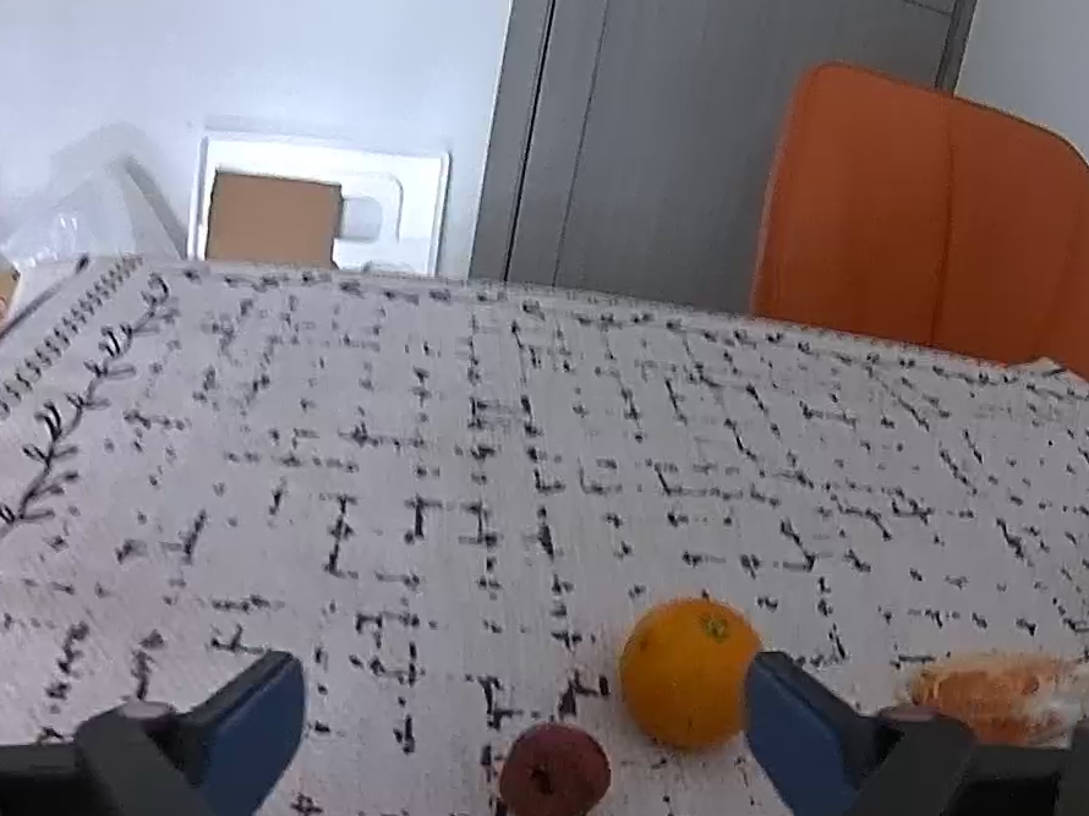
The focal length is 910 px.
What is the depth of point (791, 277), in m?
0.66
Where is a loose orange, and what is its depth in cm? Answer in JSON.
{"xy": [689, 672], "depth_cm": 21.2}
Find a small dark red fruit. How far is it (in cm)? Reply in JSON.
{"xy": [554, 773], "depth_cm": 19.2}
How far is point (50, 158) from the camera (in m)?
1.50
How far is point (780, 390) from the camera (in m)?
0.42
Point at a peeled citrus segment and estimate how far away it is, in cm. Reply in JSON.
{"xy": [999, 694], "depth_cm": 23.3}
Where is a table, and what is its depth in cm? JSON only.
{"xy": [491, 419], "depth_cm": 35.2}
